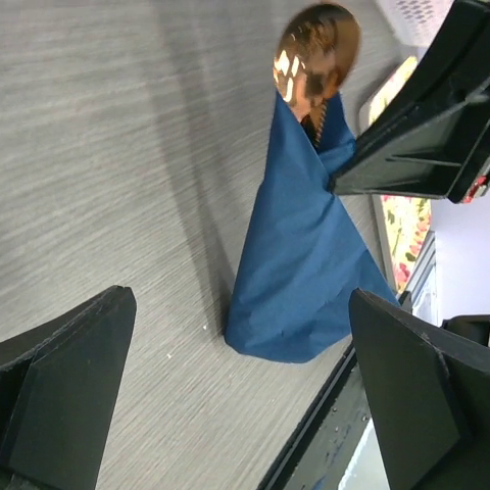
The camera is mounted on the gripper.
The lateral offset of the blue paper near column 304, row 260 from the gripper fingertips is 0.038 m to the right.
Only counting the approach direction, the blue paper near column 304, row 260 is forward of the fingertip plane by 0.073 m.
